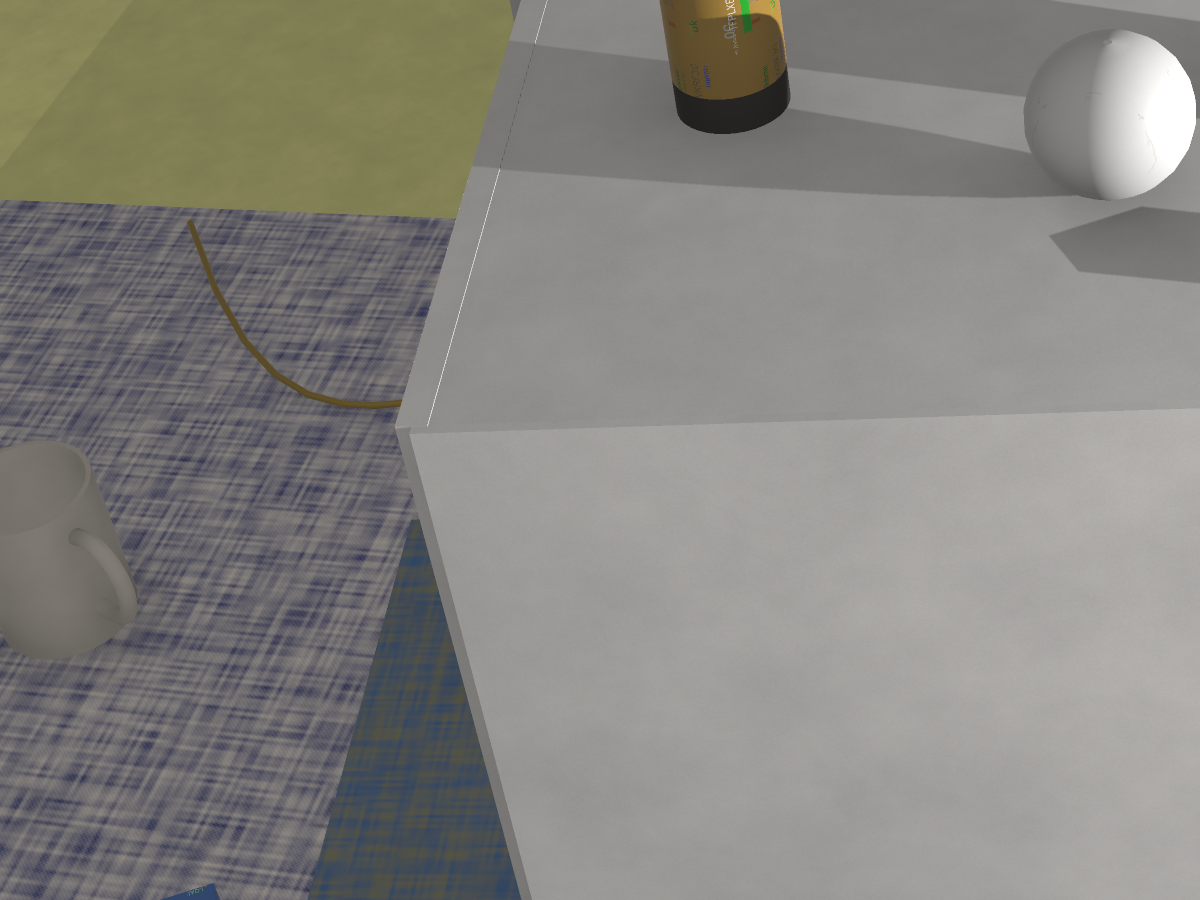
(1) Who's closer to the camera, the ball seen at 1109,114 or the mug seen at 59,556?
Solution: ball
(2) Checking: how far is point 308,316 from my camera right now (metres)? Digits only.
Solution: 1.63
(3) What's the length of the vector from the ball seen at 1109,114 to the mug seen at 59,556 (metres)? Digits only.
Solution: 0.76
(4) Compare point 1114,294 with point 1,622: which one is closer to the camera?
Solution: point 1114,294
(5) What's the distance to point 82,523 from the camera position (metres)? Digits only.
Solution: 1.37
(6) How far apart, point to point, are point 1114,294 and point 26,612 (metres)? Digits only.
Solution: 0.78
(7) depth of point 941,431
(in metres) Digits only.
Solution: 0.77
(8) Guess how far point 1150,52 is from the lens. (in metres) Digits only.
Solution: 0.80
